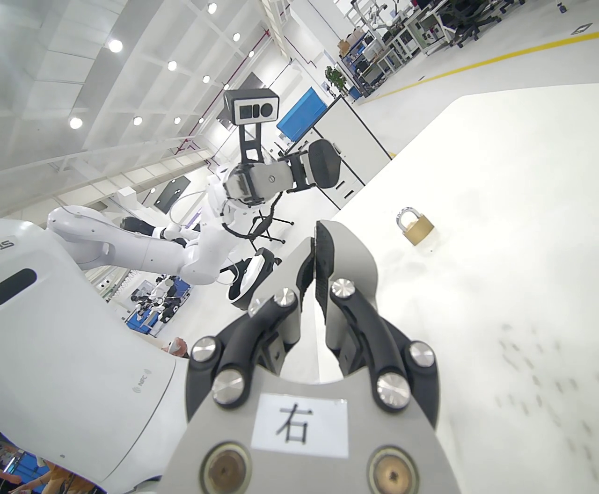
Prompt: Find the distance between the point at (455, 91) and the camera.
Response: Roughly 237 cm.

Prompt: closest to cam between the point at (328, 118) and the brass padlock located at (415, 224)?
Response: The brass padlock located at (415, 224) is nearer the lens.

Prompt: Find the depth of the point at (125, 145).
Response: Its depth is about 429 cm.

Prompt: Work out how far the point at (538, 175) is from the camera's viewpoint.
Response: It's 27 cm away.

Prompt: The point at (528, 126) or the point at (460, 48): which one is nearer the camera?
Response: The closer one is the point at (528, 126).

